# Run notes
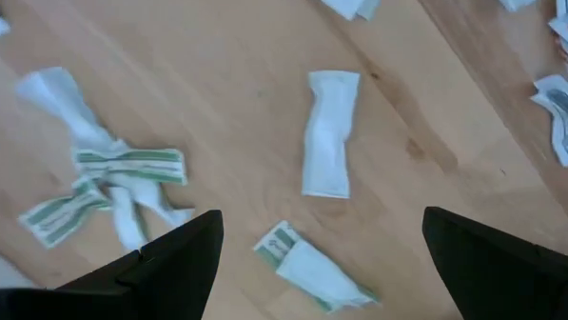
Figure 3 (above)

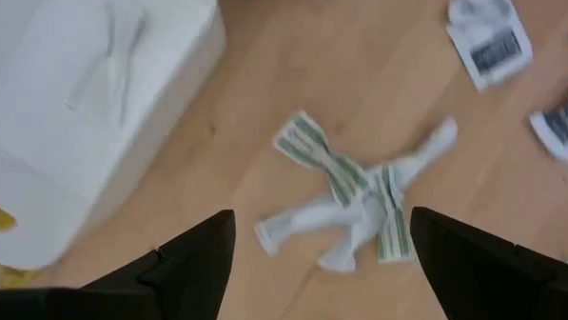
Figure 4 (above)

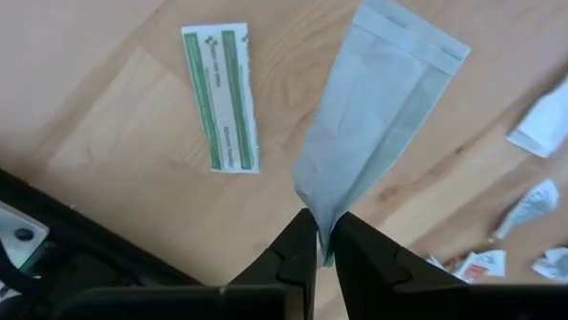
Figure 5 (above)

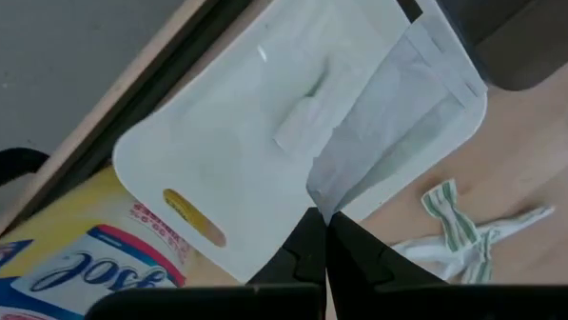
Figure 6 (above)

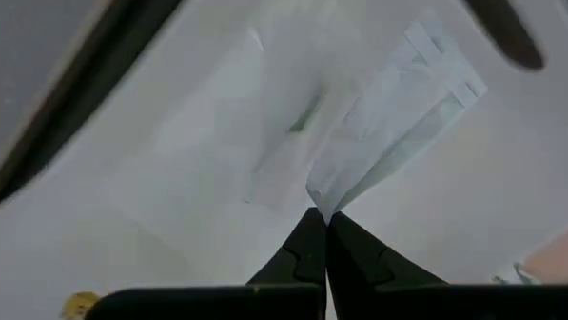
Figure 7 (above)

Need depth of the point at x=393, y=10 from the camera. 0.139m
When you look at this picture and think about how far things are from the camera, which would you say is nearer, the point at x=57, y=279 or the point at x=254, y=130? The point at x=254, y=130
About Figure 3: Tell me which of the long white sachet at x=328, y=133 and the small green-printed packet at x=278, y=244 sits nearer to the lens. The long white sachet
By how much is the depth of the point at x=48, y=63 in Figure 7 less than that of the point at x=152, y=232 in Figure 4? 0.104m
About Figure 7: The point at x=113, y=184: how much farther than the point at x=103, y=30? 0.030m
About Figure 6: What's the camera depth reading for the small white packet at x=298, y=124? 0.248m
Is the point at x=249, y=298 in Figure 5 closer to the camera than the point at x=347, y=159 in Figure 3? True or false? True
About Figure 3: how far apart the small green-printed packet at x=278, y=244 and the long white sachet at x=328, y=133 0.099m
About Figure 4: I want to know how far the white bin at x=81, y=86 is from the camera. 0.231m
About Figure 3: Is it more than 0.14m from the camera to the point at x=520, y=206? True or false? True
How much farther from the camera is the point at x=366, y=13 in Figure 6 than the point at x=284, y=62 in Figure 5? 0.047m
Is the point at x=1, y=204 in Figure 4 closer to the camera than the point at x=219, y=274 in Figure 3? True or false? True
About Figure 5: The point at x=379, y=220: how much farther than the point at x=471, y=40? 0.057m
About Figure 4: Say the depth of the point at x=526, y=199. 0.245m
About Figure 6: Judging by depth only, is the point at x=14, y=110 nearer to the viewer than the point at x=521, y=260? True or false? False
